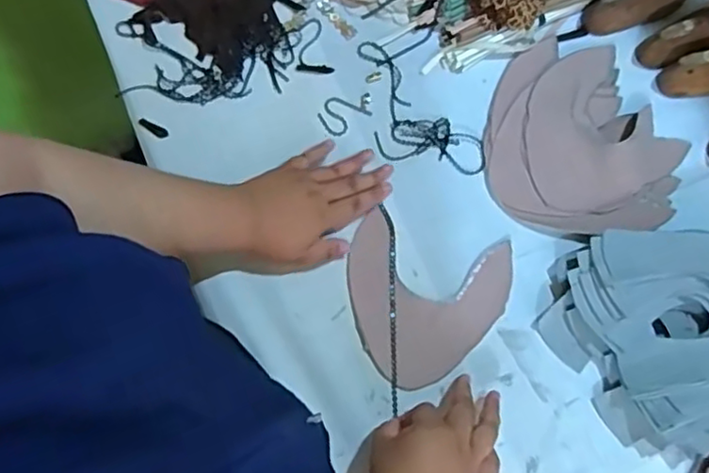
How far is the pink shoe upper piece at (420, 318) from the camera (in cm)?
64.3
